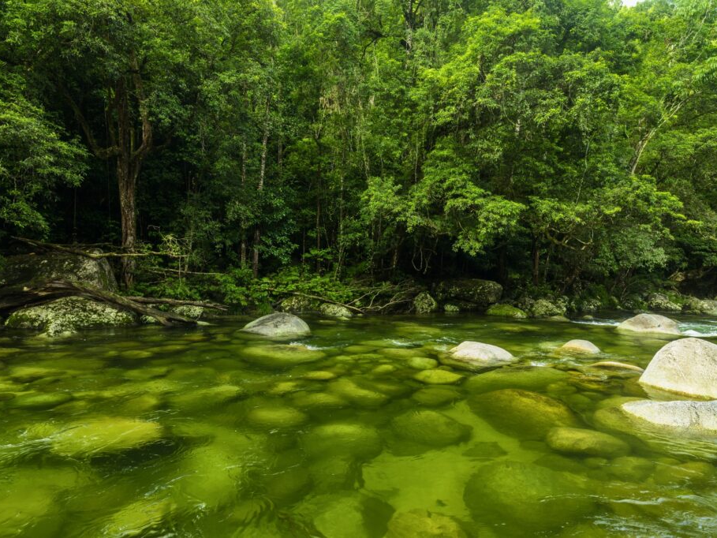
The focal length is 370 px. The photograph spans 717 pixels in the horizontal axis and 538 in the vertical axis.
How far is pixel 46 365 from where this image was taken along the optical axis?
5.41m

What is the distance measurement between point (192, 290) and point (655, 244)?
834 inches

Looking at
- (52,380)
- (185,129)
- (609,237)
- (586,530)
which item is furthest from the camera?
(609,237)

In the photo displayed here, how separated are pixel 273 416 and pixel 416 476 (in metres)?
1.72

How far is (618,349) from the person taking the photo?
812 cm

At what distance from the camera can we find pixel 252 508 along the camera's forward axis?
2386 mm

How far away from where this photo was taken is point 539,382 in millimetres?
5318

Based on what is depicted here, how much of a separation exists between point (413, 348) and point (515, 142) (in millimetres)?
9214

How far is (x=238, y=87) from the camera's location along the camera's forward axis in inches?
458

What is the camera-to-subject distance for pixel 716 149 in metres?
16.4

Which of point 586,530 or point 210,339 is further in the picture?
point 210,339

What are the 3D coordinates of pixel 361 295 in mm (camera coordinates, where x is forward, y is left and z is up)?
(14384, -99, -1032)

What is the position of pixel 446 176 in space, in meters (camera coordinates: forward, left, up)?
(12.47, -2.93, 3.13)

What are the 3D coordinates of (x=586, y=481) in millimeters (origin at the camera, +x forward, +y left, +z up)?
(2796, -1699, -1589)

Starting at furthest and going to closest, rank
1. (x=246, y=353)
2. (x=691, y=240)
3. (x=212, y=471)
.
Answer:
(x=691, y=240), (x=246, y=353), (x=212, y=471)

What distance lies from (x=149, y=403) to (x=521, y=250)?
734 inches

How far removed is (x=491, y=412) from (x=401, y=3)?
20760mm

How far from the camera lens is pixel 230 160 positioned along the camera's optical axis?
12496 millimetres

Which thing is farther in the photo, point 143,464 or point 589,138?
point 589,138

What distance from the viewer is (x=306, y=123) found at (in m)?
16.7

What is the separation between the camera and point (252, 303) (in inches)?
498

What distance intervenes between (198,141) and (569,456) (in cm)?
1303
